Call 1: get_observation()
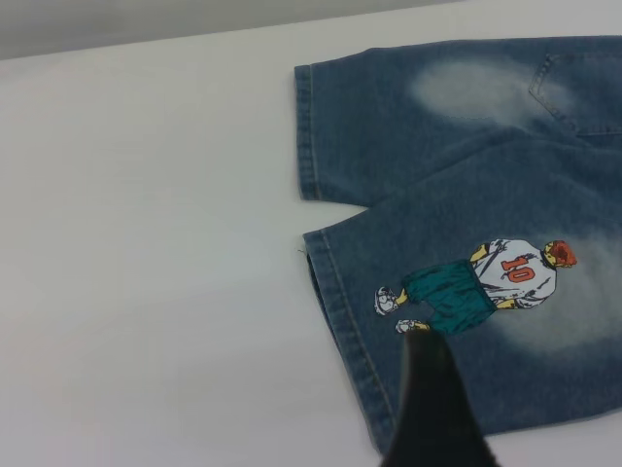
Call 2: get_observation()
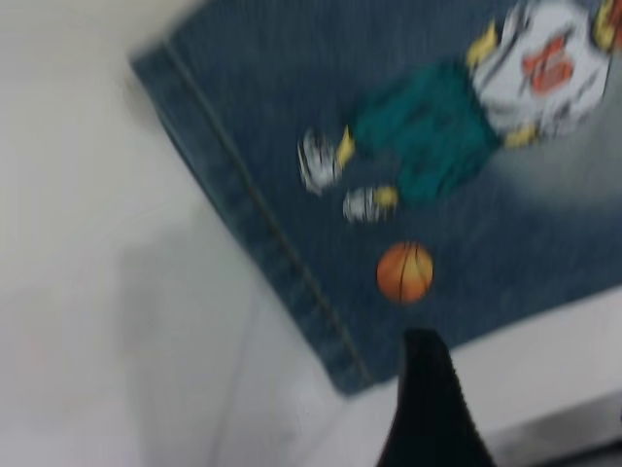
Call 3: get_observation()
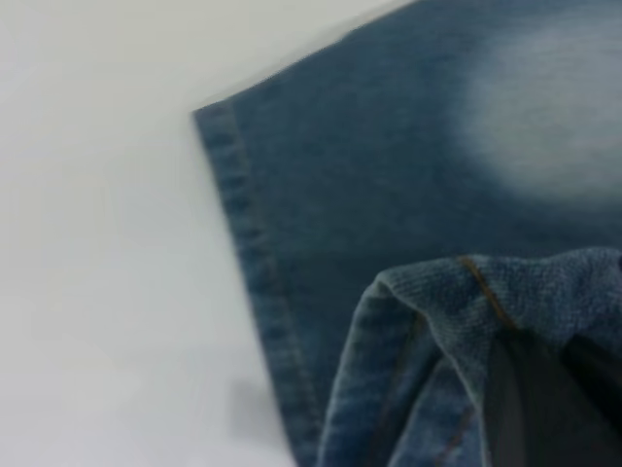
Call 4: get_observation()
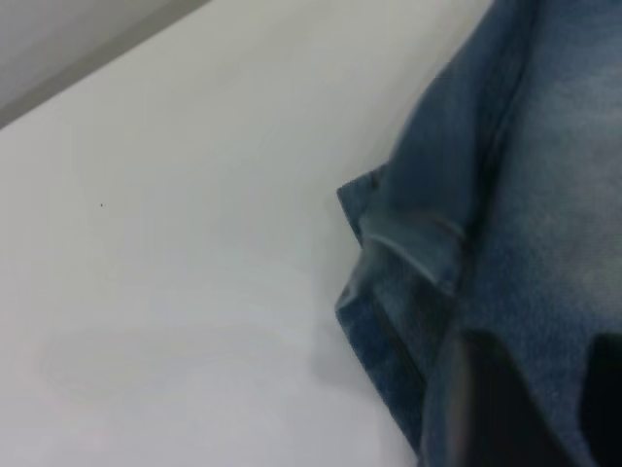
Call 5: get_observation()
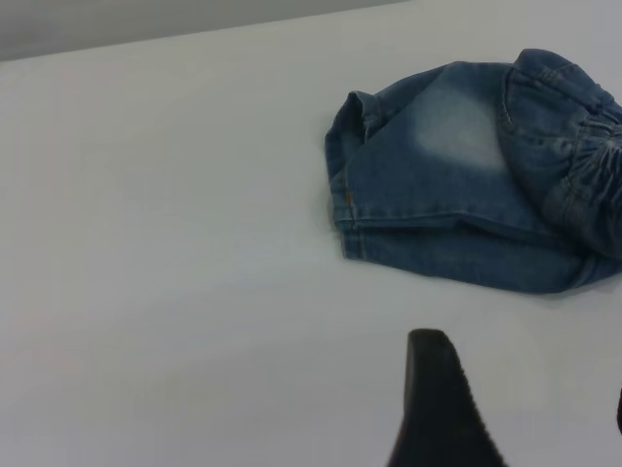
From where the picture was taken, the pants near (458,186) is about fifty-three centimetres away.
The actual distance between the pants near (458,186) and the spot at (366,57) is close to twenty-three centimetres.
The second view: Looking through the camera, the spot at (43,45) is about twenty-five centimetres away.
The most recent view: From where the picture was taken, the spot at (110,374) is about forty-six centimetres away.
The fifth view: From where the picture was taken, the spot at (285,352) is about forty-seven centimetres away.
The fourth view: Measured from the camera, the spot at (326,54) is twenty-four centimetres away.
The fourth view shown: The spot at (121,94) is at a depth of twenty-seven centimetres.
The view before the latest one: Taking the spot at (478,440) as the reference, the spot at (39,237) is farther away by nineteen centimetres.
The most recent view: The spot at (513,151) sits fifty-four centimetres from the camera.
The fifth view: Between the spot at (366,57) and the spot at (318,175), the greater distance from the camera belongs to the spot at (366,57).
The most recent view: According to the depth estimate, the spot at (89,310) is forty-nine centimetres from the camera.
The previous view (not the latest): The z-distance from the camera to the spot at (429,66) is twenty-three centimetres.
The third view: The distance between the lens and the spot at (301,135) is twenty-nine centimetres.
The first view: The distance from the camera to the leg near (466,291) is forty-seven centimetres.
